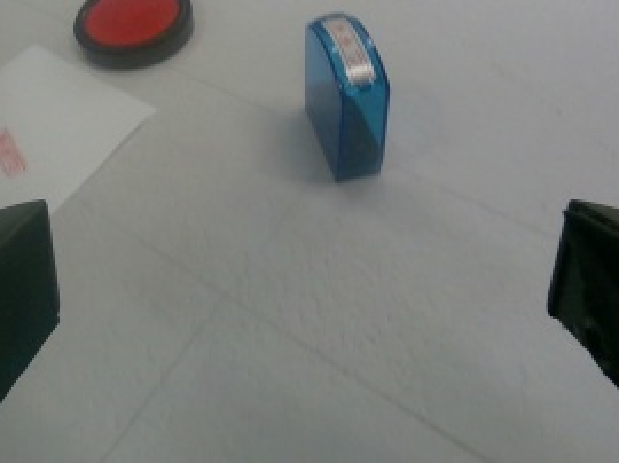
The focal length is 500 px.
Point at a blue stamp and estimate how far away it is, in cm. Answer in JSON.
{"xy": [345, 99], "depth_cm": 18.5}
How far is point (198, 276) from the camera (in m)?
0.205
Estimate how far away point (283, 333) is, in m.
0.189
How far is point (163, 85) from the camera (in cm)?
27.0
